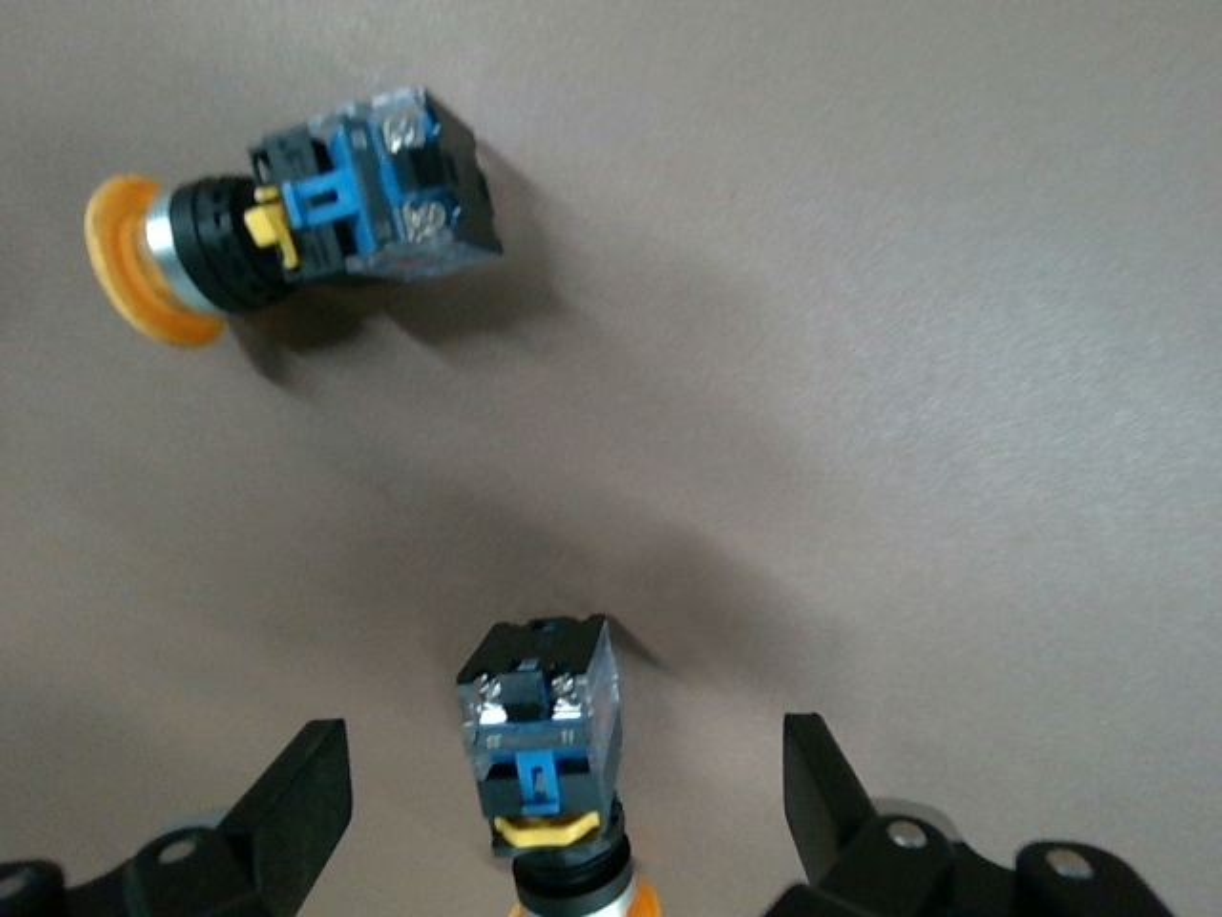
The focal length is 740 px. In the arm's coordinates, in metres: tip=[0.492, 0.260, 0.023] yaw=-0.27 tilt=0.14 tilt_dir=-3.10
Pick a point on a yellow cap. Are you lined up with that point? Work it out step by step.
Yellow cap: at (134, 281)
Where the gripper would land: (566, 730)
Gap right in the picture ≈ -0.091 m
Gap up in the picture ≈ 0.098 m
Picture right, in the arm's axes = (cos(yaw), sin(yaw)) = (cos(-0.27), sin(-0.27)) = (0.964, -0.267)
Picture up, in the arm's axes = (-sin(yaw), cos(yaw)) = (0.267, 0.964)
Move = gap right · picture right + gap up · picture up = -0.091 · (0.964, -0.267) + 0.098 · (0.267, 0.964) = (-0.062, 0.119) m
Goal = tip + move = (0.492, 0.260) + (-0.062, 0.119) = (0.430, 0.379) m
Length of the move = √((-0.062)² + 0.119²) = 0.134 m
Lined up (within 0.02 m)? 0.134 ≥ 0.02, so no
